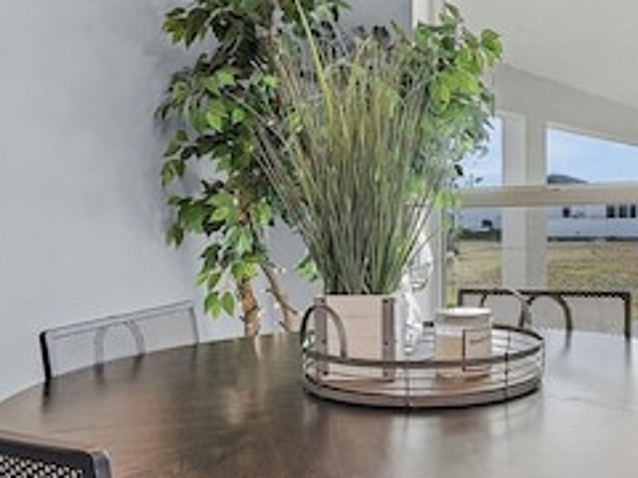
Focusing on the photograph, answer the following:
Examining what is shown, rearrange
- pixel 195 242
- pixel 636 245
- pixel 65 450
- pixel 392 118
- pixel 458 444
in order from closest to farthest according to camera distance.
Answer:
pixel 65 450 → pixel 458 444 → pixel 392 118 → pixel 636 245 → pixel 195 242

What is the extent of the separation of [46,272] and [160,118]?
63 cm

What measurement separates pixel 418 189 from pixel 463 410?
0.39m

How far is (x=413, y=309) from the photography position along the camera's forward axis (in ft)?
4.56

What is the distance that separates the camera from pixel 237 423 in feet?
3.74

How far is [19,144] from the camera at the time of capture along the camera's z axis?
8.01 ft

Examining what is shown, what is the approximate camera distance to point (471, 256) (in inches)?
116

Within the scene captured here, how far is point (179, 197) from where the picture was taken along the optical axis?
278 cm

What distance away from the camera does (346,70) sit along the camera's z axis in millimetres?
1372

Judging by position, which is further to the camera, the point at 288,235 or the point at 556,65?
the point at 288,235

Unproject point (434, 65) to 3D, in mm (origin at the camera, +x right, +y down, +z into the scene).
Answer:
(334, -488, 2290)

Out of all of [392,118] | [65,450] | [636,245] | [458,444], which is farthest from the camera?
[636,245]

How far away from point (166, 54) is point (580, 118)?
1.40m

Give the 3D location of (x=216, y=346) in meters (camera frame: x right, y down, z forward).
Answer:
(-0.22, 0.25, 1.89)

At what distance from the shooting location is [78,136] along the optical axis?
8.49 ft

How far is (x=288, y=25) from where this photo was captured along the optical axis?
260 cm

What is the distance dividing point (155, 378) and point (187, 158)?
1276 mm

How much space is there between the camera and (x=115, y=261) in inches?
106

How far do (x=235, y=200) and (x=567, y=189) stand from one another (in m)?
1.09

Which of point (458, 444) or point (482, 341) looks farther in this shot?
point (482, 341)

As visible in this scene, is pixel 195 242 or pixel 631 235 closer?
pixel 631 235

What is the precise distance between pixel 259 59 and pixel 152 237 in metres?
0.70

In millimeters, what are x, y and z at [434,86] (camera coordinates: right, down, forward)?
(299, -383, 2048)
